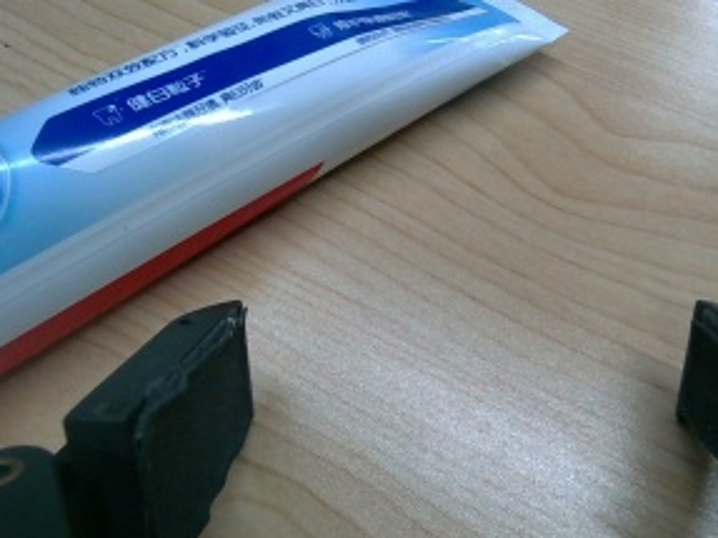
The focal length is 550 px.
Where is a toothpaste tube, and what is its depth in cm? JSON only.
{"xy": [66, 203], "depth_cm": 9.3}
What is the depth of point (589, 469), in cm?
9.9
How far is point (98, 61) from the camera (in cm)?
15.3
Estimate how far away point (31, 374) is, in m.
0.11
